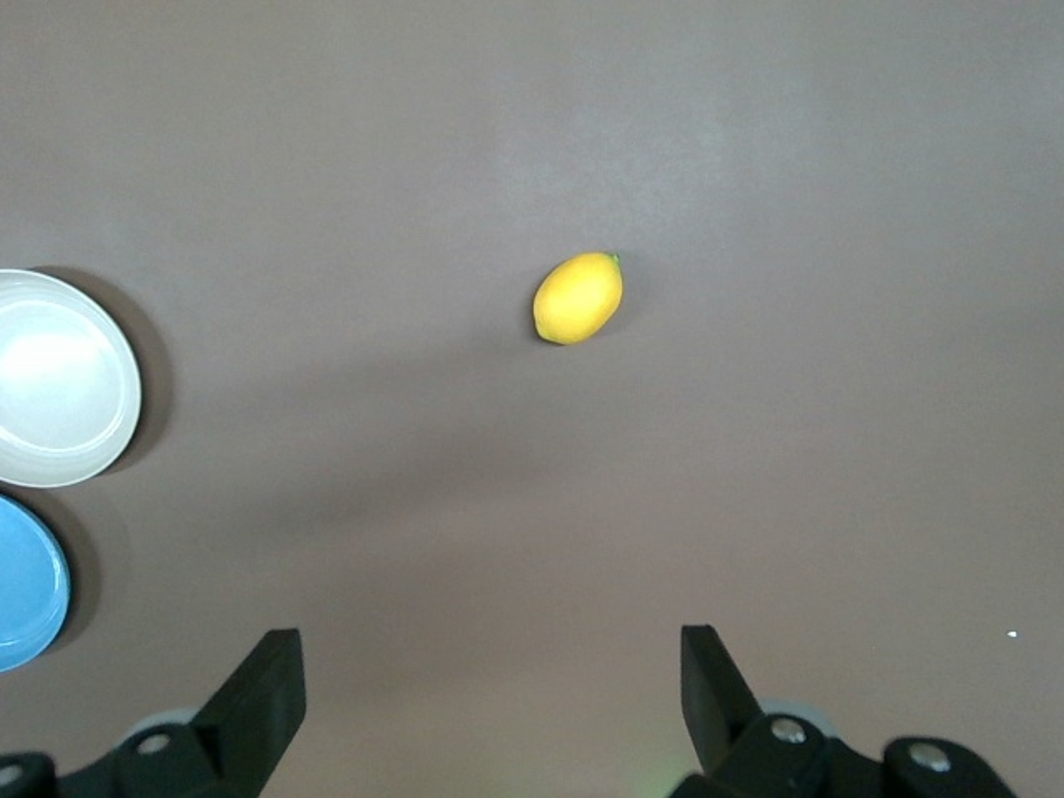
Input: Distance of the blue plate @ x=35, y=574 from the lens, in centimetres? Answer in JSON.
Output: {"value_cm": 61.3}
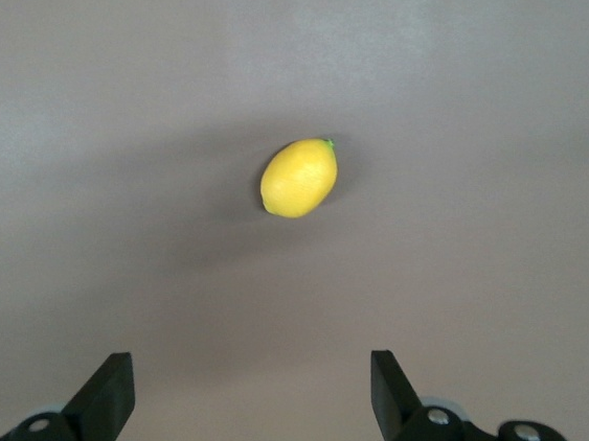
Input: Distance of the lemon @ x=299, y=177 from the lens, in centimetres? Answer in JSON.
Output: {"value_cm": 37.0}
